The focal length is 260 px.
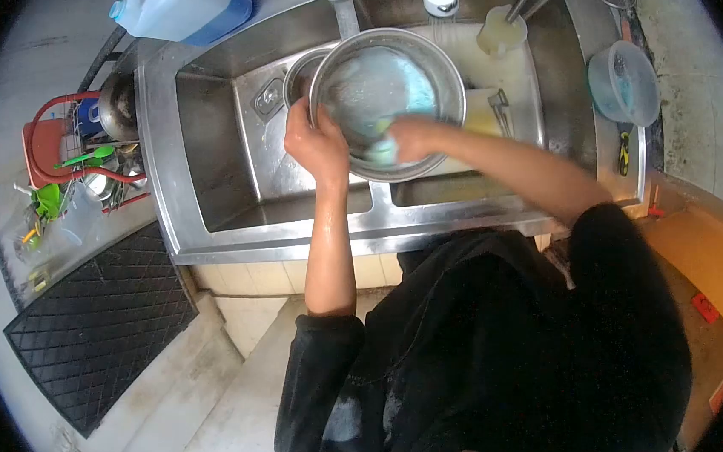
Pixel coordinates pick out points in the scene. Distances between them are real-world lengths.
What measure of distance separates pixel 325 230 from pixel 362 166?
118 millimetres

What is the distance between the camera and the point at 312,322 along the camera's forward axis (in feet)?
1.18

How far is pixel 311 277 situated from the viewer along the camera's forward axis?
0.38 meters

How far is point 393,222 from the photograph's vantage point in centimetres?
54.3

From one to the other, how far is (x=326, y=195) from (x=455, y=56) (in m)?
0.68

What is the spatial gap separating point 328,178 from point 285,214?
0.61 meters

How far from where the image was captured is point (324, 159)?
1.075ft

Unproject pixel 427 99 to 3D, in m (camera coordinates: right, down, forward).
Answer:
(0.126, -0.241, 0.448)

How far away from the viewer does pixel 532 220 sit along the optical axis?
46.6cm

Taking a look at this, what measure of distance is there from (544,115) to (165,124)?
1.16m

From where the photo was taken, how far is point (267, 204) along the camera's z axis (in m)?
0.92

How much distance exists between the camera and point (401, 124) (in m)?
0.39

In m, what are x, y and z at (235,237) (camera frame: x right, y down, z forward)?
(-0.342, 0.033, 0.657)

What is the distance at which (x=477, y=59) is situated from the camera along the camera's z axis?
2.092 feet

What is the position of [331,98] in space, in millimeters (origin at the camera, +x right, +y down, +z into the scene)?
(-56, -233, 438)

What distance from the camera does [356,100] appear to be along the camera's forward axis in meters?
0.45
